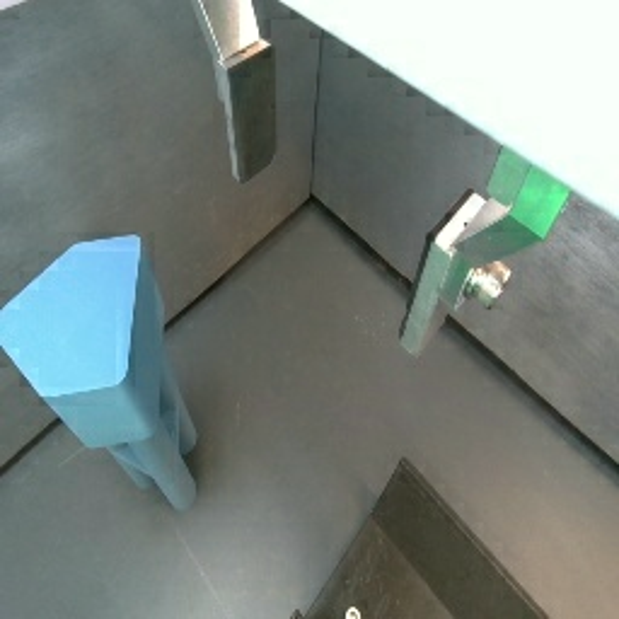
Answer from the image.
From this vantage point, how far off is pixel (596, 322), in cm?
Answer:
28 centimetres, roughly.
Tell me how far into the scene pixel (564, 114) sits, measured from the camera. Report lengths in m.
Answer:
Roughly 0.06 metres from the viewpoint.
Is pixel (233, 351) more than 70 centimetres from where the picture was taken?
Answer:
no
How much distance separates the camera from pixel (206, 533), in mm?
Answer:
It's about 264 millimetres away.
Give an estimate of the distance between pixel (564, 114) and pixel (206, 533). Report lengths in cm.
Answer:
I'd say 27 centimetres.
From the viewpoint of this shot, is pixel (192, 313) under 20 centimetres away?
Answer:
no
